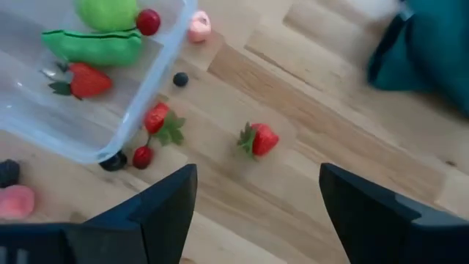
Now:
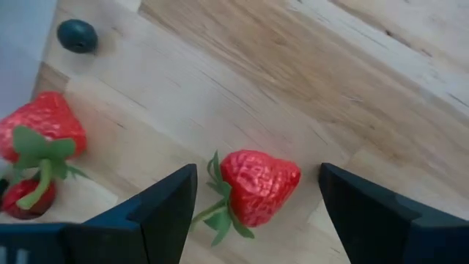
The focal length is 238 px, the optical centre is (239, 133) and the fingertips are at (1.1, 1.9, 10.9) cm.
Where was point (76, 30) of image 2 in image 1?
[182, 76]
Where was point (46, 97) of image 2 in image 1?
[161, 105]
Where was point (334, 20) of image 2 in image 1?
[288, 78]
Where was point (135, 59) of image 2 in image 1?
[205, 91]
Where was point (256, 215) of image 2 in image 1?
[265, 147]
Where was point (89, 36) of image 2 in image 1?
[186, 80]
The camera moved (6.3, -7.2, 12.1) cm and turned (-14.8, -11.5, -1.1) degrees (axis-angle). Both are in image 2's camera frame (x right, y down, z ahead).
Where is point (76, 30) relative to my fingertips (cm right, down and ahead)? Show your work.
Same point in image 1: (182, 76)
Lens distortion: small
Without the rotation = (182, 76) rotated by (14.8, 11.5, 1.1) degrees = (230, 7)
Disparity in x = 230 − 76 = 154 px
Pixels from centre = 230 − 239 = -9 px
Depth = (focal length × move right − pixels from centre × move ahead) ÷ disparity = (238 × 6.3 − (-9) × 12.1) ÷ 154 = (1499.4 − (-108.9)) ÷ 154 = 1608.3 ÷ 154 = 10.4 cm
Right of the camera = (x − centre x) × depth ÷ focal length = (76 − 239) × 10.4 ÷ 238 = -7.1 cm
Down from the camera = (y − centre y) × depth ÷ focal length = (30 − 133) × 10.4 ÷ 238 = -4.5 cm
From the fingertips = (right, down, depth) − fingertips = (-7.1, -4.5, 10.4) − (1.1, 1.9, 10.9) = (-8.2, -6.4, -0.5) cm
Would the fingertips close on that exact spot? no
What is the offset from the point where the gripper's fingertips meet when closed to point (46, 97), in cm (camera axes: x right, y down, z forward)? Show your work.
Same point in image 1: (161, 105)
Lens distortion: small
Without the rotation = (161, 105) rotated by (14.8, 11.5, 1.1) degrees = (209, 41)
Disparity in x = 209 − 46 = 163 px
Pixels from centre = 209 − 239 = -30 px
Depth = (focal length × move right − pixels from centre × move ahead) ÷ disparity = (238 × 6.3 − (-30) × 12.1) ÷ 163 = (1499.4 − (-363)) ÷ 163 = 1862.4 ÷ 163 = 11.4 cm
Right of the camera ≈ -9.4 cm
Down from the camera ≈ -1.7 cm
From the fingertips = (right, down, depth) − fingertips = (-9.4, -1.7, 11.4) − (1.1, 1.9, 10.9) = (-10.5, -3.6, 0.5) cm
Would the fingertips close on that exact spot? no
